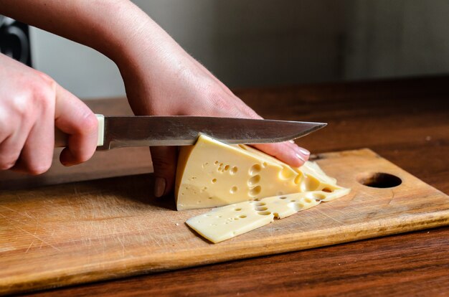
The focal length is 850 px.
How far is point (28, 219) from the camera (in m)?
0.686
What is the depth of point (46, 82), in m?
0.614
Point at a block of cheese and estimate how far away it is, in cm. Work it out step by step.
Position in the image: (238, 175)
Edges: (176, 173), (336, 181)
Span in pixels = sqrt((336 - 176)**2 + (181 - 173)**2) = 160 px
True span ~ 13.4 cm
Distance = focal length * true span / span in pixels = 850 * 13.4 / 160 = 71.2 cm
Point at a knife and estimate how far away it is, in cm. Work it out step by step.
Position in the image: (190, 130)
Edges: (57, 134), (325, 123)
Span in pixels = sqrt((325 - 57)**2 + (134 - 123)**2) = 268 px
True span ~ 22.1 cm
Distance = focal length * true span / span in pixels = 850 * 22.1 / 268 = 70.1 cm
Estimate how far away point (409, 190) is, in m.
0.743
